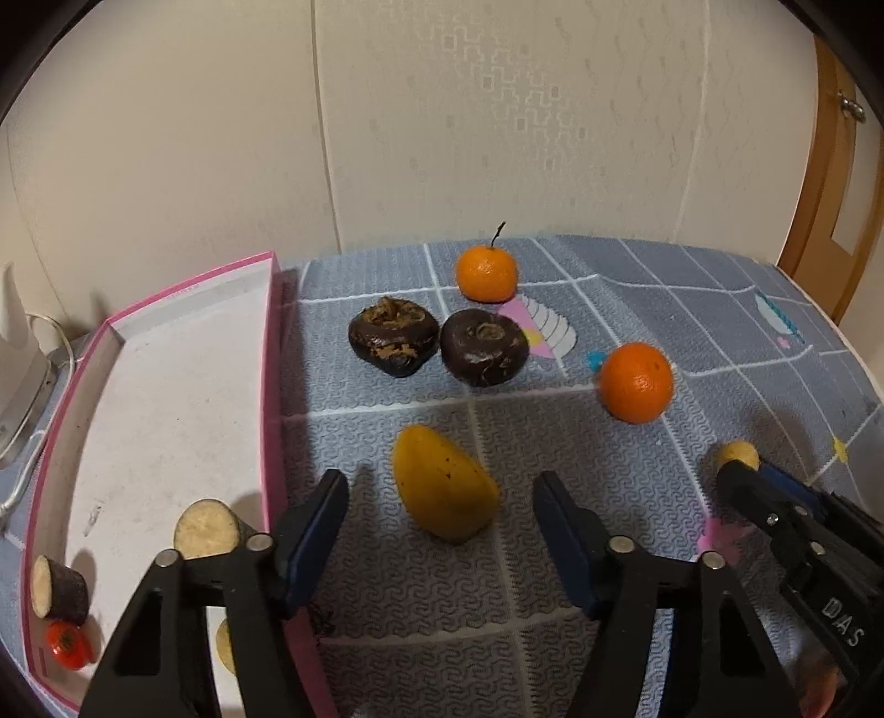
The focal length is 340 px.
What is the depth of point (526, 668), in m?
0.083
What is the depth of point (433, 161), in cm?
23.9
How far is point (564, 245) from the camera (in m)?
0.280
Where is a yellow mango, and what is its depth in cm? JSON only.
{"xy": [446, 492], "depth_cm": 10.6}
